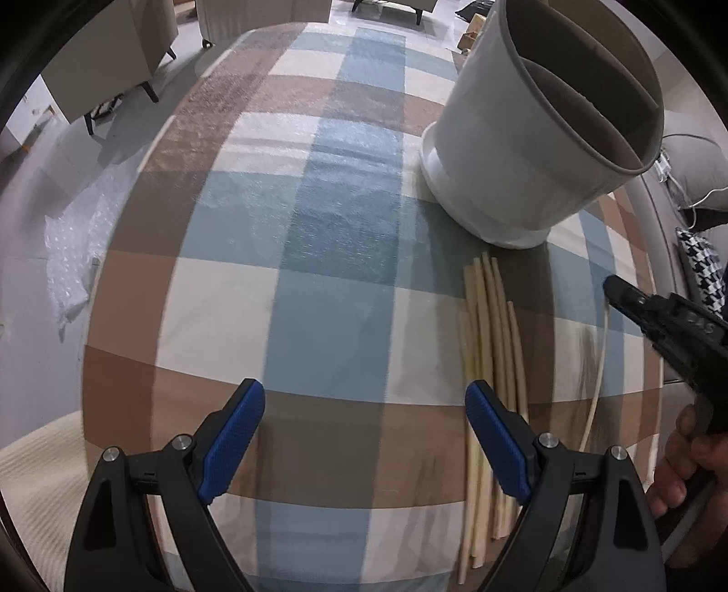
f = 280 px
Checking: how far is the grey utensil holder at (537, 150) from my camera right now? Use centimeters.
That's 8.8 cm.
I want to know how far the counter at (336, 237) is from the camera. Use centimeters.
I'd estimate 15.3 cm.
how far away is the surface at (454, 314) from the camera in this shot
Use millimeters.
Its depth is about 157 mm.
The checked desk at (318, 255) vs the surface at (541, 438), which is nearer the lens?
The surface at (541, 438), by the look of it.
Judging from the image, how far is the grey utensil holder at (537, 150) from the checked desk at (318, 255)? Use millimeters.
Looks like 122 mm.
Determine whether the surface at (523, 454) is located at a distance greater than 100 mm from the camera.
No
